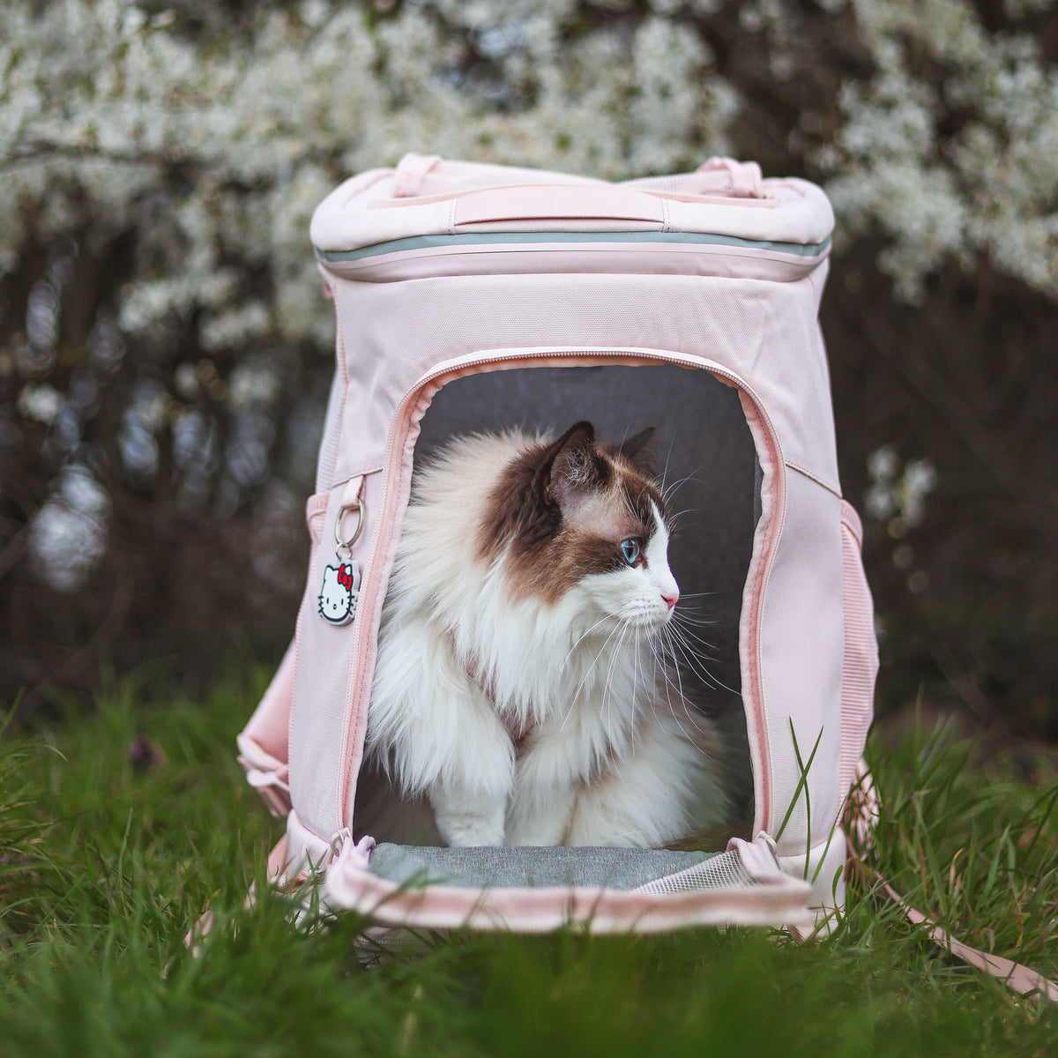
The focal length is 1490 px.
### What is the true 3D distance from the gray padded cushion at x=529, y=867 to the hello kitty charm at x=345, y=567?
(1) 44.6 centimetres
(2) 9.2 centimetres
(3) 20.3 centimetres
(3)

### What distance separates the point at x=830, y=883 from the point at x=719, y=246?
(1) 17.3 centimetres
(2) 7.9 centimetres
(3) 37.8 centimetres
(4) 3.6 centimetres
(3)

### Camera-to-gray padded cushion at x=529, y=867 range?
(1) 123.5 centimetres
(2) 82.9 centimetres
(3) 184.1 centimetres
(2)

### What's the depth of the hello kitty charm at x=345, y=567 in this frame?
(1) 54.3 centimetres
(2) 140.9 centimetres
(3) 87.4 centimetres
(3)

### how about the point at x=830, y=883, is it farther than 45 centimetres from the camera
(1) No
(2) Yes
(2)

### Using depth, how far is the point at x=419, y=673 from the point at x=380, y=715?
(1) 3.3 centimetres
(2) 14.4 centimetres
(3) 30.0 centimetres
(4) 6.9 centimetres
(1)

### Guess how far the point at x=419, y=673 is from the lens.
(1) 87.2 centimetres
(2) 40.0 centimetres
(1)

